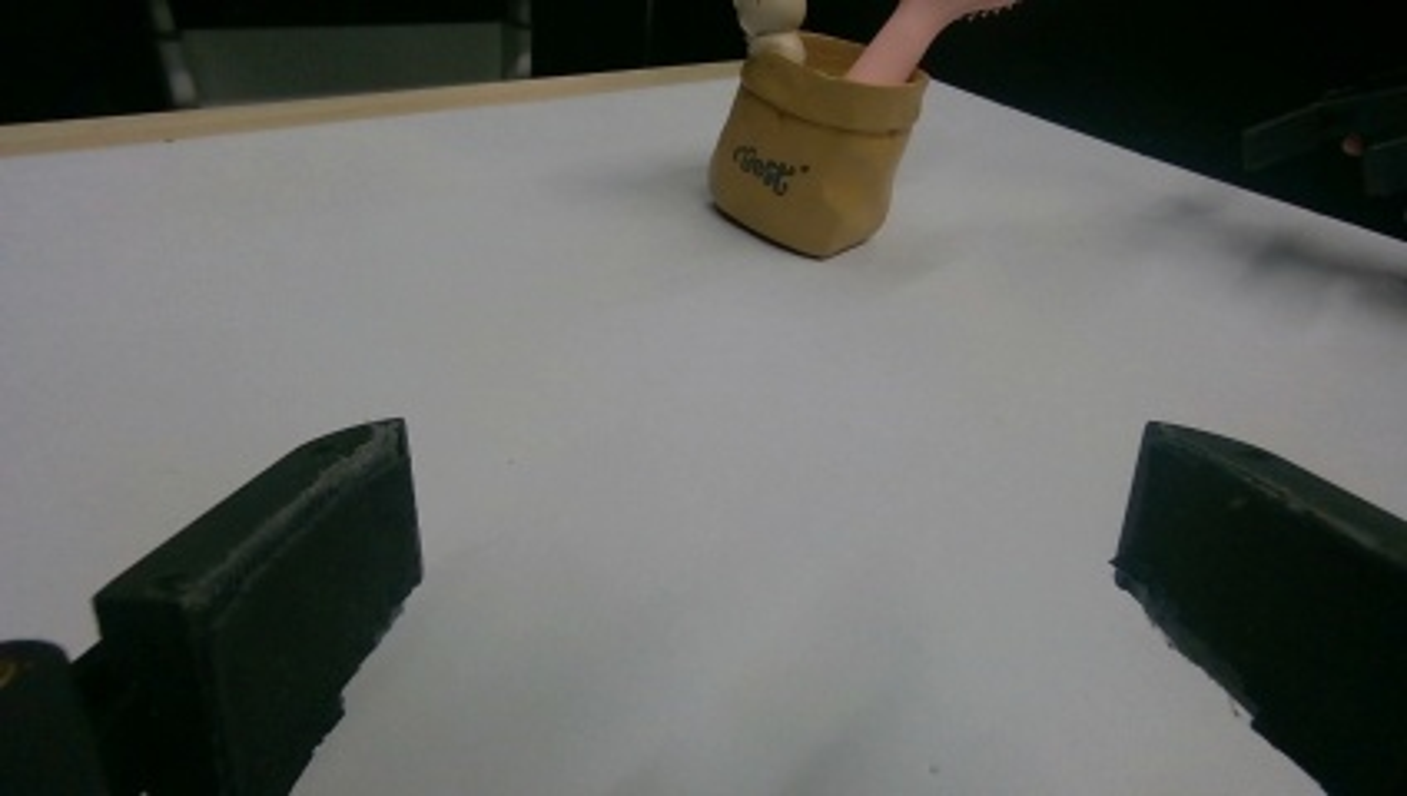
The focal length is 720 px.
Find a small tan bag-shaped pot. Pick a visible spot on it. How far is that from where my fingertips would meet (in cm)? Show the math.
Where the fingertips would meet: at (764, 445), depth ≈ 11.4 cm
Small tan bag-shaped pot: at (814, 140), depth ≈ 29.2 cm
Ahead = object depth - fingertip depth = 29.2 - 11.4 = 17.8 cm
Right of the fingertips ≈ 3.6 cm
Down from the fingertips ≈ -11.2 cm
Distance = √(ahead² + right² + down²) = √(17.8² + 3.6² + (-11.2)²) = 21.3 cm
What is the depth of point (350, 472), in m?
0.07
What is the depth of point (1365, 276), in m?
0.44
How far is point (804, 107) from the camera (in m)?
0.29
